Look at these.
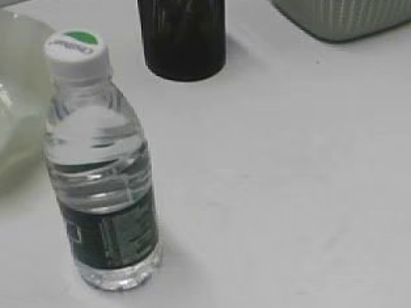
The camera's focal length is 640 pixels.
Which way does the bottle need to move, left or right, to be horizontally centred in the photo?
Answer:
right
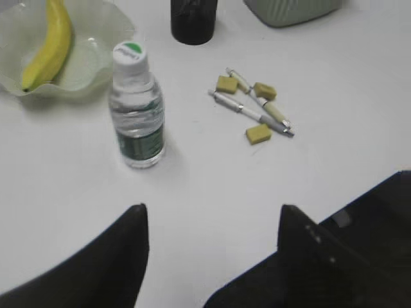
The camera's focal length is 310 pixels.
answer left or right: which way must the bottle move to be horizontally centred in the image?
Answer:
right
